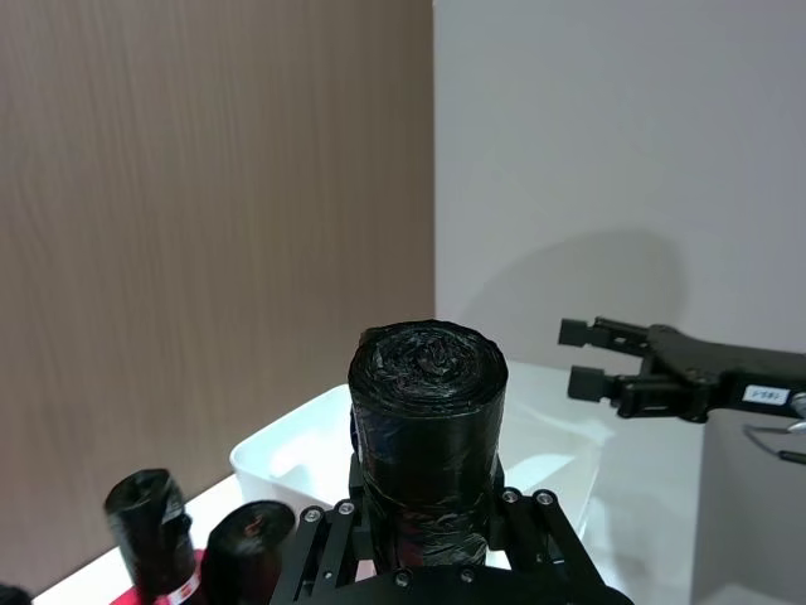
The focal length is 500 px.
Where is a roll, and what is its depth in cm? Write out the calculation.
Location: (426, 381)
Opposite edges: (358, 450), (498, 438)
Apparent size = √((498 − 358)² + (450 − 438)²) = 141 px
Real size ≈ 4.2 cm
Depth = focal length × real size ÷ apparent size = 500 × 4.2 ÷ 141 = 14.9 cm
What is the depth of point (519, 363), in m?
0.941
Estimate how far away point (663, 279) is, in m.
0.781
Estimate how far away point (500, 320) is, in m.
0.944
